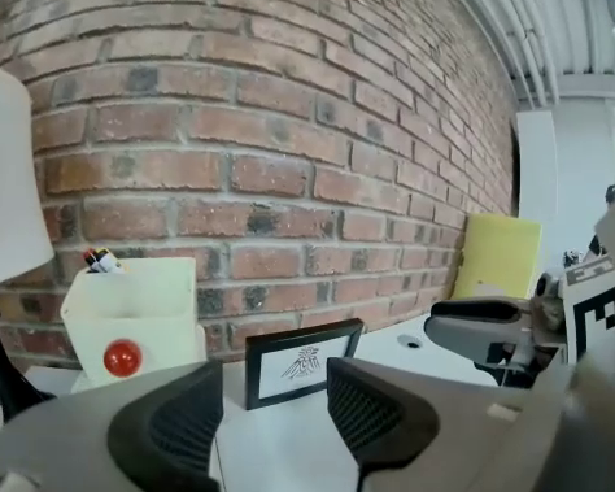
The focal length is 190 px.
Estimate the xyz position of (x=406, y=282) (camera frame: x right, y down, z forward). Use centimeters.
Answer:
(24.2, 8.3, 45.6)

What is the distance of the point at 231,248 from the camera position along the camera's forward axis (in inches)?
9.57

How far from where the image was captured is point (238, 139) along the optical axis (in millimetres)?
224

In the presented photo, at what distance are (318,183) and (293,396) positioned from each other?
0.996 ft

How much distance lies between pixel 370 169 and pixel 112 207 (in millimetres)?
388

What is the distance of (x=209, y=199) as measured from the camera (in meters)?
0.22

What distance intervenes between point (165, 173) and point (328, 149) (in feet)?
0.75

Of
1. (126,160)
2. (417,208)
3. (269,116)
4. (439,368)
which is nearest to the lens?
(126,160)

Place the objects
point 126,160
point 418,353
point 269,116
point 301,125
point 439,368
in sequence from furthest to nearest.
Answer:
point 418,353, point 439,368, point 301,125, point 269,116, point 126,160

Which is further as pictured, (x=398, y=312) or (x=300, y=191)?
(x=398, y=312)

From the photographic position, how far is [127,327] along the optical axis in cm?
10.0

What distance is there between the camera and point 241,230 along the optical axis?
246 millimetres

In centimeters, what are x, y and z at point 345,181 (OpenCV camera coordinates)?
(6.3, -10.5, 31.5)

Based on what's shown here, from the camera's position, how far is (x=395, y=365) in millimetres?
308

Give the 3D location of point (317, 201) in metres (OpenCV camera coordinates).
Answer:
(0.015, -0.066, 0.296)

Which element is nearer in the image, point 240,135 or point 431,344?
point 240,135

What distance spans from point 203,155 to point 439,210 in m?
0.54

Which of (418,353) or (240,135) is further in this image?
(418,353)

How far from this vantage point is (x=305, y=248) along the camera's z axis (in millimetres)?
299

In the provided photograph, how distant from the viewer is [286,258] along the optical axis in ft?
0.94

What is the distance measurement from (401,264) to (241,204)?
362mm

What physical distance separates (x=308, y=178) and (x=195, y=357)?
10.38 inches

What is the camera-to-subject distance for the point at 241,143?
0.23 m
